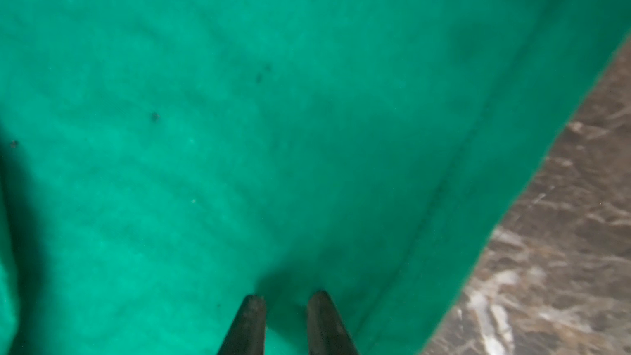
Question: Find the distance between the green cloth at x=362, y=56 and the camera. Report lengths in metres. A rough figure will do.
Answer: about 0.08 m

Question: If the jaws kept going straight ahead, would they pass within 0.048 m of the green cloth at x=362, y=56? (yes/no)
Answer: no

